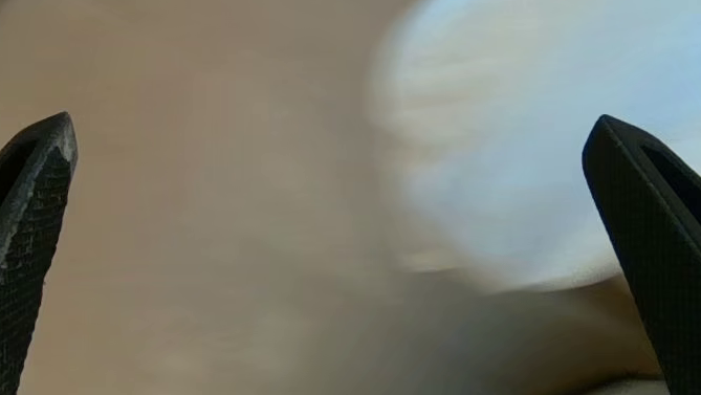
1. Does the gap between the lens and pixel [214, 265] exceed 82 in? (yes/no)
no
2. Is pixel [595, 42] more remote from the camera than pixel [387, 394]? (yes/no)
no
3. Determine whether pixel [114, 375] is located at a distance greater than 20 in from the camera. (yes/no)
yes
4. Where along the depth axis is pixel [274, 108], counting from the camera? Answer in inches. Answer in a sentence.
The estimated depth of pixel [274, 108] from the camera is 36.3 in.
